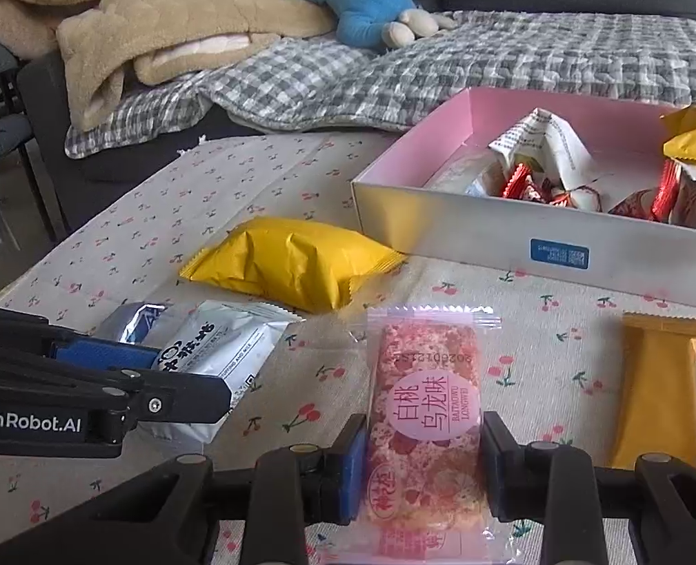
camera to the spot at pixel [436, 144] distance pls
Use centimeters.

Approximately 38.6 centimeters.

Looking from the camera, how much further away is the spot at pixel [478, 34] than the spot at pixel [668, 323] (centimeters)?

Approximately 46.5 centimeters.

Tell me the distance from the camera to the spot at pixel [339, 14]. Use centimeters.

Approximately 79.4 centimeters.

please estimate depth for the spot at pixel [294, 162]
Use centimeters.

Approximately 49.8 centimeters.

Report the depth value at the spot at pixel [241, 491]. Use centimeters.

Approximately 8.7 centimeters.

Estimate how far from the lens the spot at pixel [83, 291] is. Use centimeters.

Approximately 37.9 centimeters.

